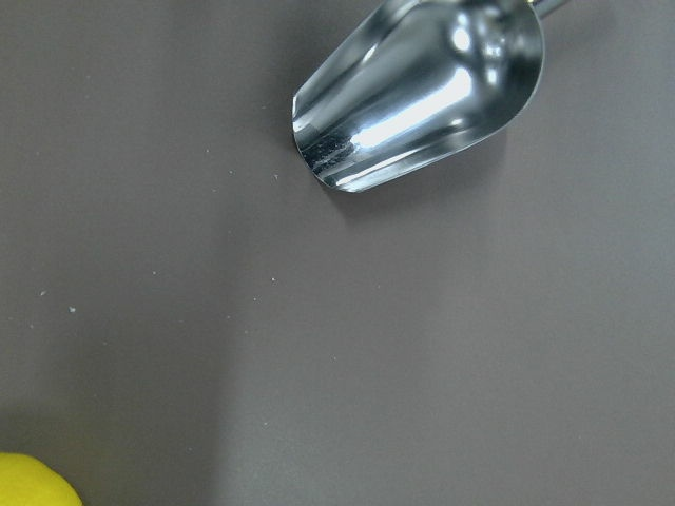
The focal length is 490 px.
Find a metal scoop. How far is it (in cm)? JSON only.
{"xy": [432, 76], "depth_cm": 28.7}
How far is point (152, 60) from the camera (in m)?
0.29
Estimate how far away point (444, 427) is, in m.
0.31
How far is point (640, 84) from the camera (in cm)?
32.1
